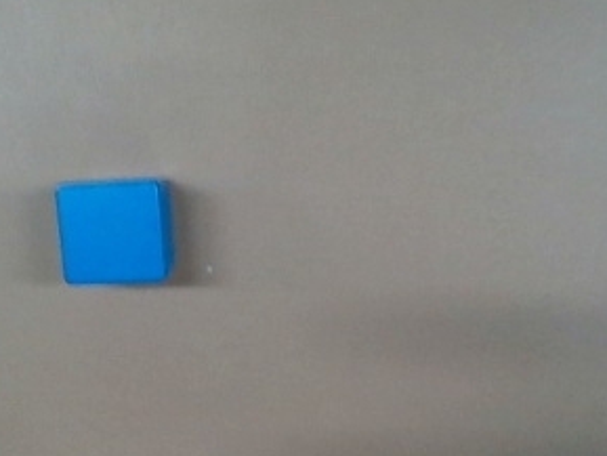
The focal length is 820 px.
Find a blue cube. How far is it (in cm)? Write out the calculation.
Location: (116, 230)
Endpoints: (59, 236), (171, 229)
Size in pixels = √((171 - 59)² + (236 - 229)²) = 112 px
Real size ≈ 5.5 cm
Distance from the camera = focal length · real size / size in pixels = 820 · 5.5 / 112 = 40.3 cm
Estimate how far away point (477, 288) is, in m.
0.449
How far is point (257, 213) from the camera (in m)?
0.439
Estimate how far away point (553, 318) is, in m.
0.452
